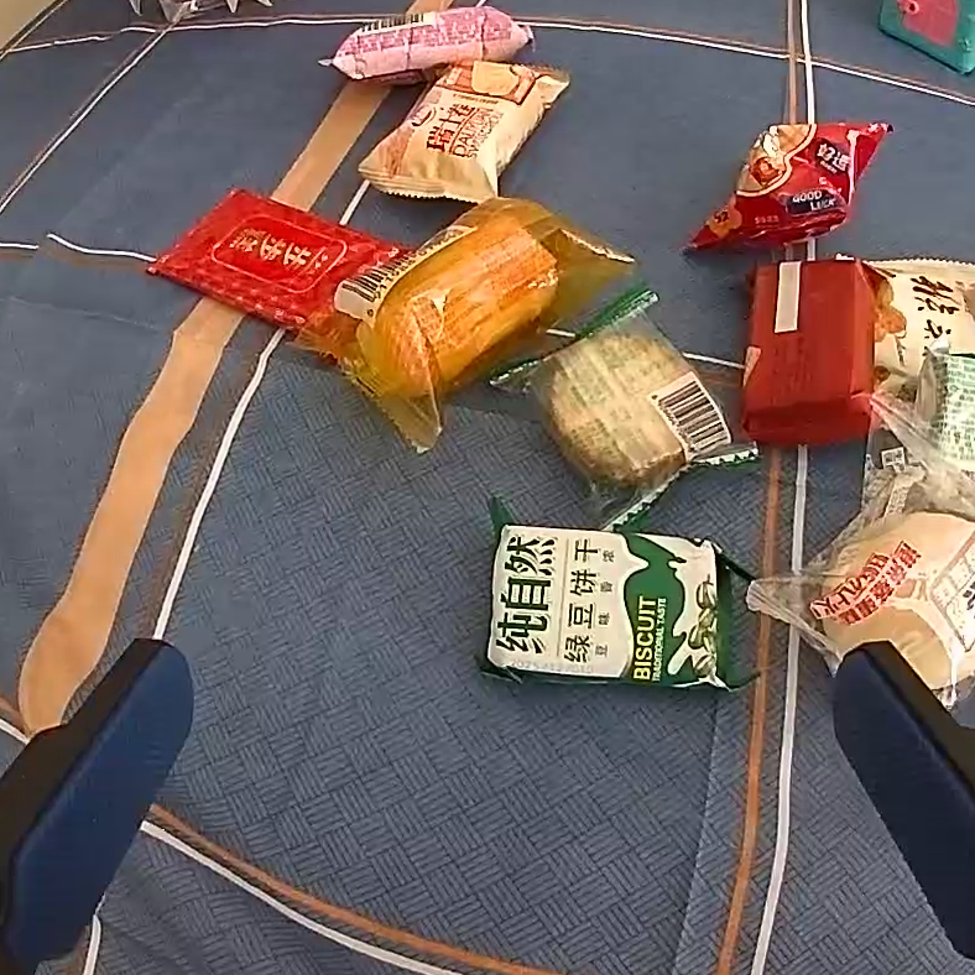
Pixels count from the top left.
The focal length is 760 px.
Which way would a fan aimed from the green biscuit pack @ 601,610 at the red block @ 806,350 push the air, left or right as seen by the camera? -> right
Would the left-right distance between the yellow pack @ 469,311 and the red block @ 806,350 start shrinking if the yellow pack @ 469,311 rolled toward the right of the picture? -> yes
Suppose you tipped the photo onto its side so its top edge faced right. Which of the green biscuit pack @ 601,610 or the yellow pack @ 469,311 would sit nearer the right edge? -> the yellow pack
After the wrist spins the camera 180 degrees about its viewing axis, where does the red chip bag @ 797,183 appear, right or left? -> left
